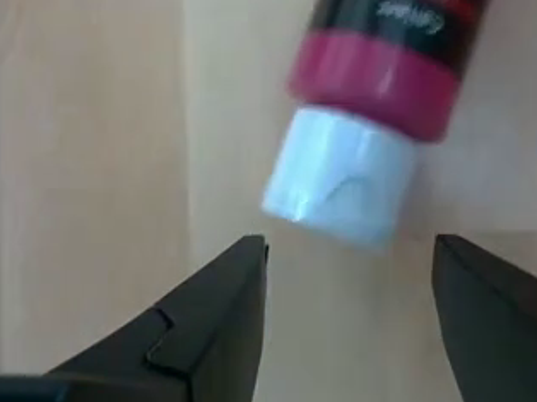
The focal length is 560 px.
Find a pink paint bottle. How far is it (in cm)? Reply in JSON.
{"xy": [389, 45], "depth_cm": 9.8}
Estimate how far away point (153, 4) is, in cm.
13.2
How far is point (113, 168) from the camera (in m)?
0.13
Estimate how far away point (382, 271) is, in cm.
12.7
